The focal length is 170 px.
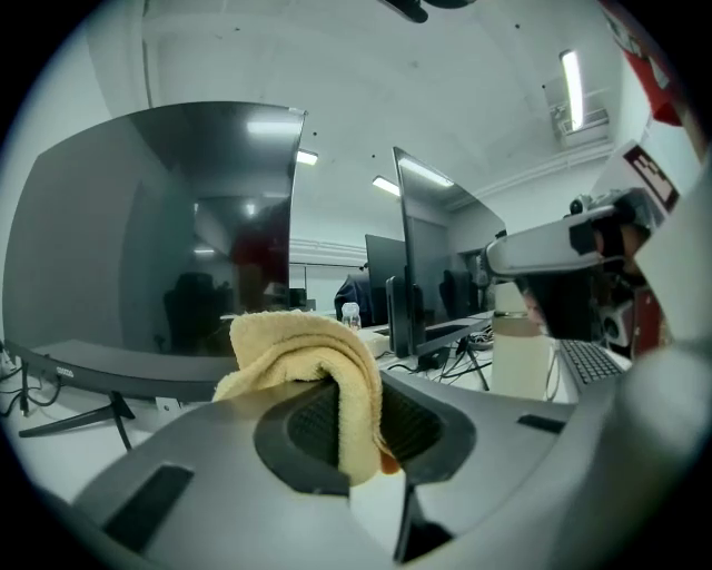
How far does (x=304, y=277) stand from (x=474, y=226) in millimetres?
3576

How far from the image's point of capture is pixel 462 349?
17.53 inches

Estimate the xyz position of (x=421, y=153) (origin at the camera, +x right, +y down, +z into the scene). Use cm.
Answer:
(113.8, -239.6, 246.6)

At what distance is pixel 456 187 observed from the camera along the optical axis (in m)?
0.351

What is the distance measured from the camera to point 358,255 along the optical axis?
12.819 ft

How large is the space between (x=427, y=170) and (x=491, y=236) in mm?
327

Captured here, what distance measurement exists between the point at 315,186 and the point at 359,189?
95.3cm

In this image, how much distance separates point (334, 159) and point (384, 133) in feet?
3.184

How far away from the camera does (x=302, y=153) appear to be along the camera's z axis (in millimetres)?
1807

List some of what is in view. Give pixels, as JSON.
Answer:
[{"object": "screen", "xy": [155, 222]}, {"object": "cloth", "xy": [307, 357]}]

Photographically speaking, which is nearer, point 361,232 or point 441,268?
point 441,268

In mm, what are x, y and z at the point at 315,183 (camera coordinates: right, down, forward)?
(-858, -2050, 3004)

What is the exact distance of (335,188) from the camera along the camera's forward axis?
322.9 cm

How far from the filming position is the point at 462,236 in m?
0.338

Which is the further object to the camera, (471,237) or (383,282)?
(383,282)

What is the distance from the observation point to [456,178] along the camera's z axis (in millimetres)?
3013

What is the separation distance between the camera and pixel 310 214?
132.44 inches

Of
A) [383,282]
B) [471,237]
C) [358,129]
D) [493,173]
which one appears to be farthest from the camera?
[493,173]
